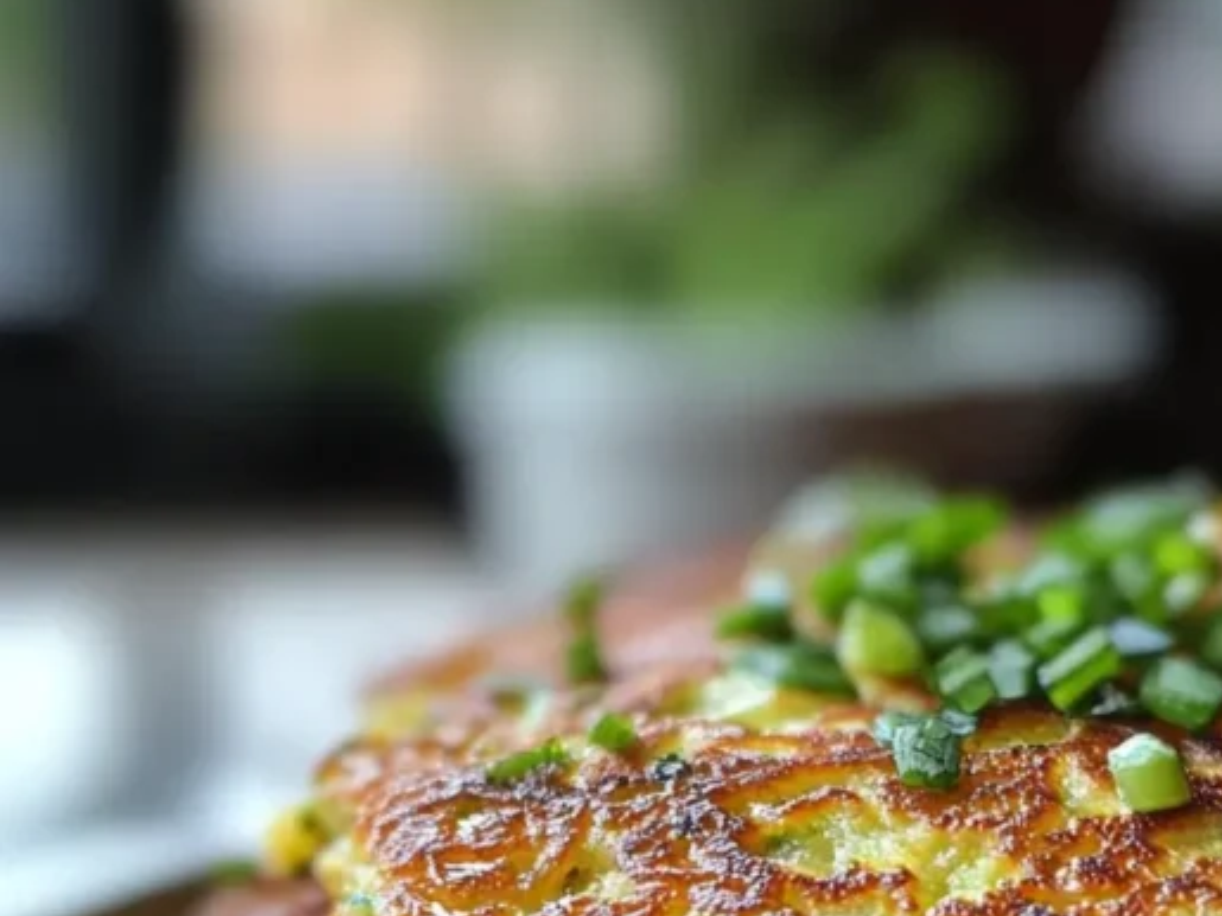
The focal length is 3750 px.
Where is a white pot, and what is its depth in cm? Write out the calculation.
Pixel: (765, 414)
Opposite edges: (468, 466), (1156, 340)
Span in the image = sqrt((1156 - 468)^2 + (466 - 340)^2) = 699 px
True span: about 13.4 cm
Depth = focal length * true span / span in the image = 3750 * 13.4 / 699 = 71.9 cm
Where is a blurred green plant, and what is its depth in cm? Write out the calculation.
Pixel: (781, 212)
Opposite edges: (485, 293), (995, 143)
Span in the image = sqrt((995 - 485)^2 + (293 - 143)^2) = 532 px
True span: about 11.1 cm
Depth = focal length * true span / span in the image = 3750 * 11.1 / 532 = 78.2 cm
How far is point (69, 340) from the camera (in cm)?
84.2
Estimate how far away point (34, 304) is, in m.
0.839
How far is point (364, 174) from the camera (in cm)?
86.6
